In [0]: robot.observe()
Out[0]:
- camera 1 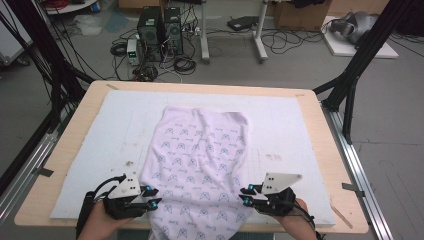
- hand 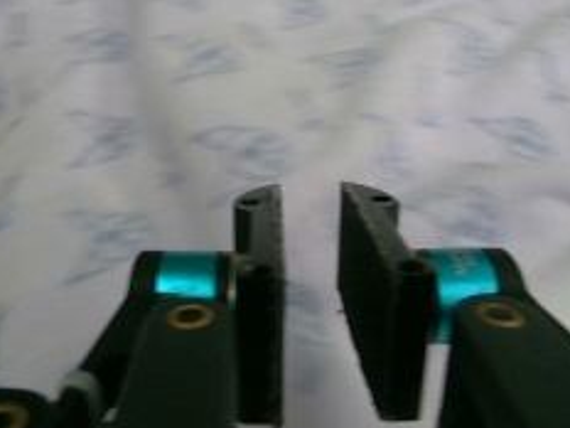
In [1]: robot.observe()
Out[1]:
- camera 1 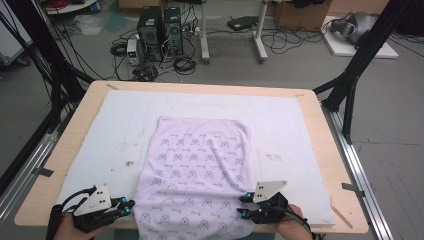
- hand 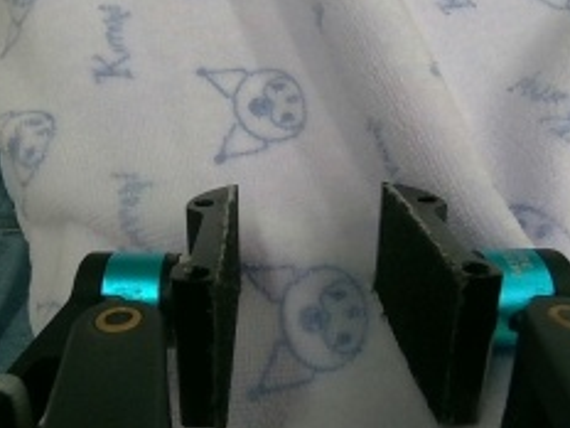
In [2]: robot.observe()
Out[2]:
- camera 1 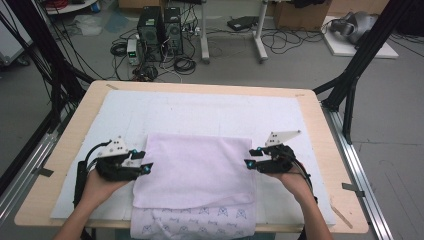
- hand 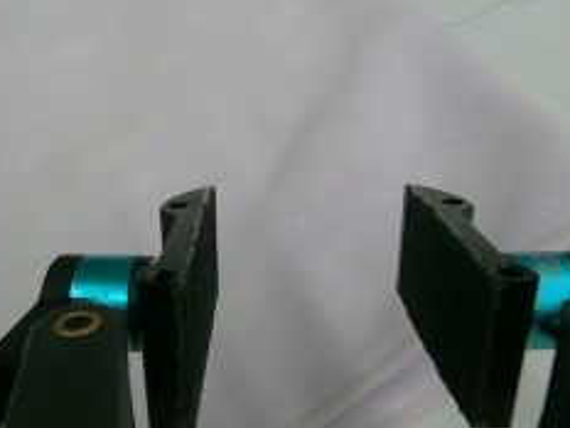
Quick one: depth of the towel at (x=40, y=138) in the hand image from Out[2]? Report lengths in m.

Roughly 0.205 meters.

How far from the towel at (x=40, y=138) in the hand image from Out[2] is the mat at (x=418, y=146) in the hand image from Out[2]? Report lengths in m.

I get 0.145 meters.

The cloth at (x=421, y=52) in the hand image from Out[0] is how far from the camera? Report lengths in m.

0.231 meters.

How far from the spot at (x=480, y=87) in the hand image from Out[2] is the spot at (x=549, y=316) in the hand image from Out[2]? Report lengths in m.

Straight line: 0.147 meters.

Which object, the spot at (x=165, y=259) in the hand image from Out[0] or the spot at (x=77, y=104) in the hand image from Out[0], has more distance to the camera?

The spot at (x=77, y=104) in the hand image from Out[0] is deeper.

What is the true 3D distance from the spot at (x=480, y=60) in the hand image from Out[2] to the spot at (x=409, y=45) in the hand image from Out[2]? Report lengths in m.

I get 0.028 meters.

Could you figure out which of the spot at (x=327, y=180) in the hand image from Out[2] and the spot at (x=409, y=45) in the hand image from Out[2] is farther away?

The more distant is the spot at (x=409, y=45) in the hand image from Out[2].

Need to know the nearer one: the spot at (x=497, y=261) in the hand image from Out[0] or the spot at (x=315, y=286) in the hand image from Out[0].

The nearer one is the spot at (x=497, y=261) in the hand image from Out[0].

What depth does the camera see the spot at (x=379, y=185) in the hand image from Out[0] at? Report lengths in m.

0.190 meters, roughly.

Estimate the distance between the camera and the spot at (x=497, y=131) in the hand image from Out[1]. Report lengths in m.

0.125 meters, roughly.

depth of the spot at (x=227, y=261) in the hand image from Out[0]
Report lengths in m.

0.083 meters from the camera.

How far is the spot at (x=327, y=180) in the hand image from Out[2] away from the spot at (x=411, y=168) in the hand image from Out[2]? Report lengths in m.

My estimate is 0.029 meters.

